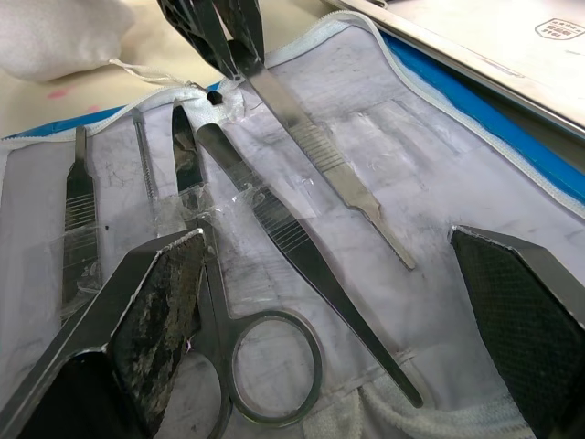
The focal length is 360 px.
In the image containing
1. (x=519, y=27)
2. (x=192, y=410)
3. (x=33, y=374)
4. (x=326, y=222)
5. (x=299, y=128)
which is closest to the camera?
(x=33, y=374)

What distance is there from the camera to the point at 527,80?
0.458 ft

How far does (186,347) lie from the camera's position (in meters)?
0.089

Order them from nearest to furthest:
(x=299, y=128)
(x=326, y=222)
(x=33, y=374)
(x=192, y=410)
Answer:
(x=33, y=374) < (x=192, y=410) < (x=326, y=222) < (x=299, y=128)

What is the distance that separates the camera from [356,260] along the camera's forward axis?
0.343ft

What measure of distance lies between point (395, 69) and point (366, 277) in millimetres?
107

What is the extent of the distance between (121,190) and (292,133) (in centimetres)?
6.7

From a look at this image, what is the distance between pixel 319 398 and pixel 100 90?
0.186 meters

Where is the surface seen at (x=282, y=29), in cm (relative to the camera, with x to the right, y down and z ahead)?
(-0.6, -11.1, 21.2)

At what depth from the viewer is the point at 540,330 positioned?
0.213 ft

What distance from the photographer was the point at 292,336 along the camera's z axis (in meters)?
0.093

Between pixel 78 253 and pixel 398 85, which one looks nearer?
pixel 78 253

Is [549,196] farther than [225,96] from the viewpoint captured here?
No

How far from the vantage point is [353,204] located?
11.7cm

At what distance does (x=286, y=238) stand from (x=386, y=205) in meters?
0.034

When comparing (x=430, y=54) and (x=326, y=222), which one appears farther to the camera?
(x=430, y=54)

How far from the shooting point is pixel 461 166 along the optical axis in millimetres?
124

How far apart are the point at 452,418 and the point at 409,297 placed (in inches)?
1.15

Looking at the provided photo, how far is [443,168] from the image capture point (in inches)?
4.89

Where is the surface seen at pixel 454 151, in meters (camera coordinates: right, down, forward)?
(0.059, -0.024, 0.129)

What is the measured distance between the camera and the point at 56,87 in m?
0.192

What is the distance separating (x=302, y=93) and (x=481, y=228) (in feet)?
0.304

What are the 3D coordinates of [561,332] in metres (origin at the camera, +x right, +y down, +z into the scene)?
(0.045, 0.019, 0.060)
